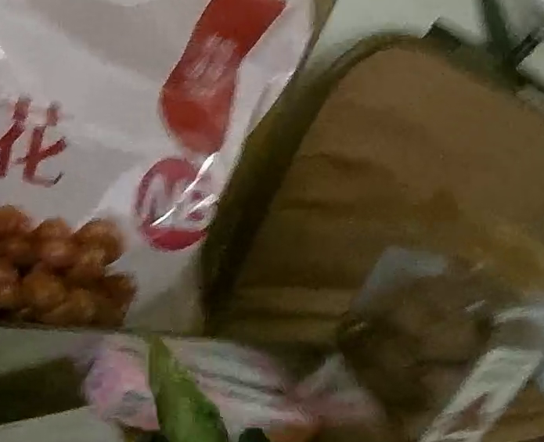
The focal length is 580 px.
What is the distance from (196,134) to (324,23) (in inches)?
4.52

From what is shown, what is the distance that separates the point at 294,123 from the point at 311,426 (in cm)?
17.7

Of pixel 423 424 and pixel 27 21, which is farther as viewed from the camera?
pixel 423 424

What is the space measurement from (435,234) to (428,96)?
11.3 centimetres

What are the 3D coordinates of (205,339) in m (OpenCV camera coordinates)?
(-0.030, 0.054, 0.263)

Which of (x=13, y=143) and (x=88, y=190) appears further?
(x=88, y=190)

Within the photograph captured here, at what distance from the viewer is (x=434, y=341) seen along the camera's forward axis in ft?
0.92

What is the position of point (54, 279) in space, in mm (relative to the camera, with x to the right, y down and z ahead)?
(-90, 23, 228)

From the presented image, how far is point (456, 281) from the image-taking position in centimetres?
28.0

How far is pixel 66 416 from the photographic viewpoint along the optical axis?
0.665 feet

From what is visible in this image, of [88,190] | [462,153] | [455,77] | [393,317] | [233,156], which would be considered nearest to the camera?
[88,190]

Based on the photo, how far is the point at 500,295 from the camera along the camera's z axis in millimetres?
270

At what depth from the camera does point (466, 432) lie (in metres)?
0.30

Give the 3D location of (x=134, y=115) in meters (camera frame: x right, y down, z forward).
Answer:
(-0.057, -0.046, 0.240)

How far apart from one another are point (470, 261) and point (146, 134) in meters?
0.16

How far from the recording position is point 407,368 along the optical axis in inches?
11.46

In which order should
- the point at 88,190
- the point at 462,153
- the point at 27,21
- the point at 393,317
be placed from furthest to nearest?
1. the point at 462,153
2. the point at 393,317
3. the point at 88,190
4. the point at 27,21

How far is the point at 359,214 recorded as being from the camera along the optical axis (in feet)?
1.30

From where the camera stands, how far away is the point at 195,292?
0.998 ft

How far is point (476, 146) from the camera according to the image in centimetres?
40.9

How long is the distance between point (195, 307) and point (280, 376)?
6.4cm

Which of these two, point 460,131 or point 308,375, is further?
point 460,131

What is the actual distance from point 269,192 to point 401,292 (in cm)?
10.7
